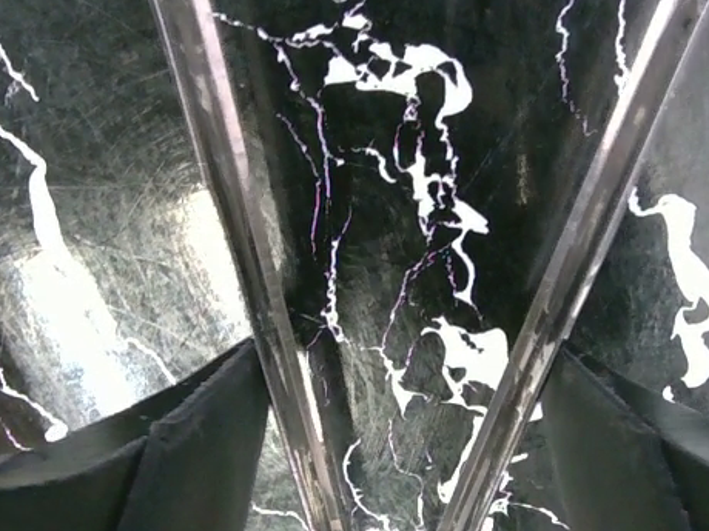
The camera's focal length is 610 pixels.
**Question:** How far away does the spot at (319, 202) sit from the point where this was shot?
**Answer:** 5.6 inches

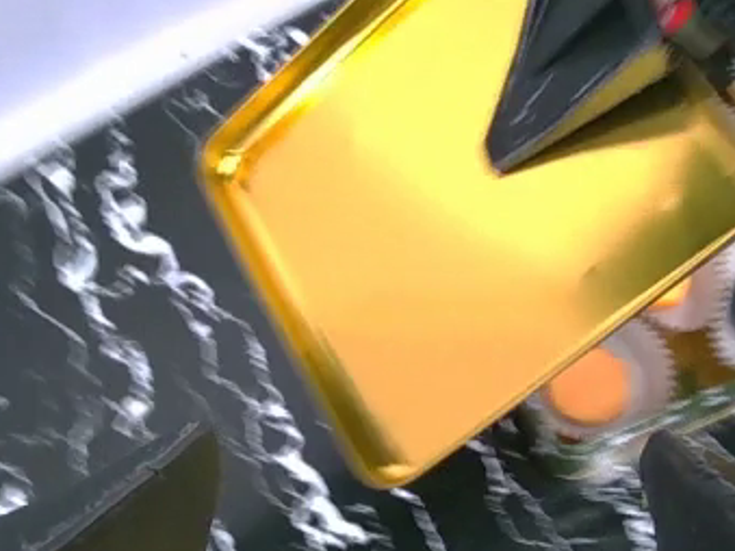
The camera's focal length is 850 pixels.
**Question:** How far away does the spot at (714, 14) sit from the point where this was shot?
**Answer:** 9.9 inches

